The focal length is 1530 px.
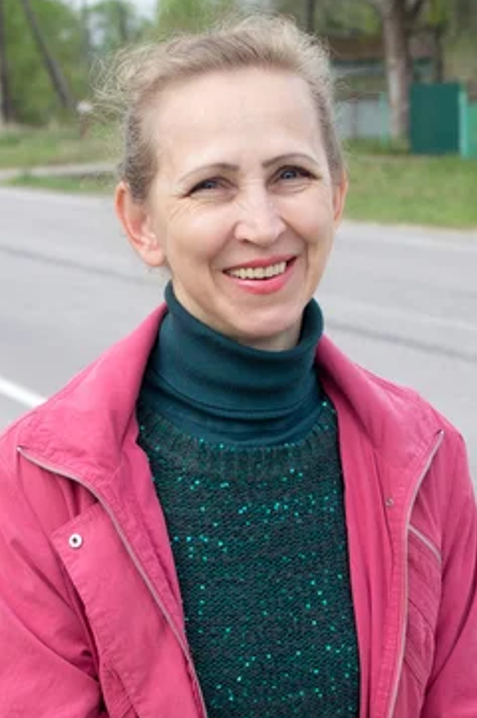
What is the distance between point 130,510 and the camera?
6.68 ft

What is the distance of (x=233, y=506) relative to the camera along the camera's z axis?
83.6 inches

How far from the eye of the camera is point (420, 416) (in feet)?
7.49

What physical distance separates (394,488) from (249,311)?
1.07ft

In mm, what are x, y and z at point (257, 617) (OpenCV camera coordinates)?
(26, 357, 2102)

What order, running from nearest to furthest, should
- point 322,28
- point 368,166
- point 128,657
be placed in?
point 128,657 < point 368,166 < point 322,28

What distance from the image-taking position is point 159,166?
7.18 feet

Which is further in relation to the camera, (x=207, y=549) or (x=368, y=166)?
(x=368, y=166)

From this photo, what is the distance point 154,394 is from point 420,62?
61647mm

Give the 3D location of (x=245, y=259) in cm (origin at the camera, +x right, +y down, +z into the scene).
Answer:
(1, -14, 215)

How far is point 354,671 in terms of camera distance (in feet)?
6.98

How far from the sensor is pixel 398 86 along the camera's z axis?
4005 centimetres

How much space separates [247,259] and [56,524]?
1.49 feet

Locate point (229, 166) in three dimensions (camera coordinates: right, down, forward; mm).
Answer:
(-12, -264, 2115)

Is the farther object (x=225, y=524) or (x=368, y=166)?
(x=368, y=166)

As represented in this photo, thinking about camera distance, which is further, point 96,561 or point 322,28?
point 322,28

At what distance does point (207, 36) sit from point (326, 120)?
0.71 ft

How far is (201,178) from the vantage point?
6.99 ft

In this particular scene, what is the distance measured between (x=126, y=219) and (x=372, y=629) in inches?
27.9

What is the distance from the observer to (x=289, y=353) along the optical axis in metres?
2.15

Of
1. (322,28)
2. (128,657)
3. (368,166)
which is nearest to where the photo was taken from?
(128,657)

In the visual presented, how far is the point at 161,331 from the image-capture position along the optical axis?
7.40 ft

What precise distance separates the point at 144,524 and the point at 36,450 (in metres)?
0.18
